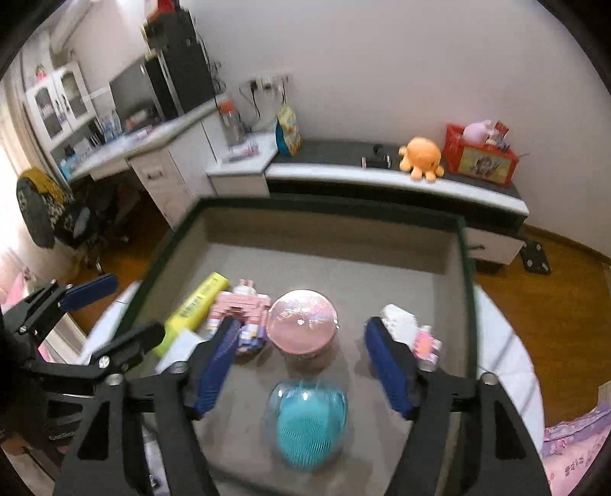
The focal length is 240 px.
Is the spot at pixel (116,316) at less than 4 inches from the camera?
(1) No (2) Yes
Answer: 1
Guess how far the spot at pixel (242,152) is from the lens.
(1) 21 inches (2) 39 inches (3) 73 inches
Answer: 2
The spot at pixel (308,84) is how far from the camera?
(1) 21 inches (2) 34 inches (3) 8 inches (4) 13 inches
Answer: 2
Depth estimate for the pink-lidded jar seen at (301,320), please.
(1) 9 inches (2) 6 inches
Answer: 2
